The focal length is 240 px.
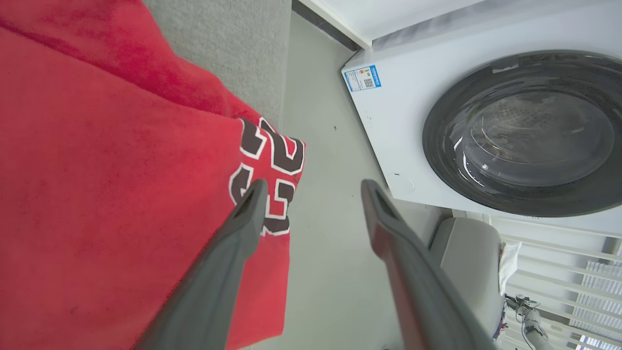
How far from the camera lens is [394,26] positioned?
0.61m

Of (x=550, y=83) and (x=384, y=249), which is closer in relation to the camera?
(x=384, y=249)

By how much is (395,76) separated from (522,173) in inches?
15.50

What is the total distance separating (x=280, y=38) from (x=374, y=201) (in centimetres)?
18.3

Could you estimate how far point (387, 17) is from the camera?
1.935 feet

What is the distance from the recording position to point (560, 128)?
0.46 metres

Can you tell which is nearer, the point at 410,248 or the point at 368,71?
the point at 410,248

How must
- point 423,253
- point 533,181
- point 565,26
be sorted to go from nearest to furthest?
1. point 423,253
2. point 565,26
3. point 533,181

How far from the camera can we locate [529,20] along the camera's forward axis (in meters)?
0.39

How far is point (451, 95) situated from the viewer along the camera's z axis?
0.53m

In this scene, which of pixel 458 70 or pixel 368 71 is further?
pixel 368 71

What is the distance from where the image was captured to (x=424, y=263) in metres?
0.07

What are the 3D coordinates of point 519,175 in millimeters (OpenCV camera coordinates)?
(522, 7, 577)

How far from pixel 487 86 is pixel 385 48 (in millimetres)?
254

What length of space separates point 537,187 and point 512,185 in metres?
0.05

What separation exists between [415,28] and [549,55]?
0.938ft

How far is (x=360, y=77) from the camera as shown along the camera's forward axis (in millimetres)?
640

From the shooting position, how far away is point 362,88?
2.159 feet

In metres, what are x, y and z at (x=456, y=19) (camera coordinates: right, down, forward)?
(0.319, -0.334, 0.504)

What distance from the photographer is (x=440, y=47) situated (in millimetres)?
490

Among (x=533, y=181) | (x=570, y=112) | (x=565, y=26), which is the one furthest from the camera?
(x=533, y=181)

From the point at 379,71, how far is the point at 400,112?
11.7cm

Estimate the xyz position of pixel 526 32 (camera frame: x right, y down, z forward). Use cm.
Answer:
(38.2, -24.8, 39.9)
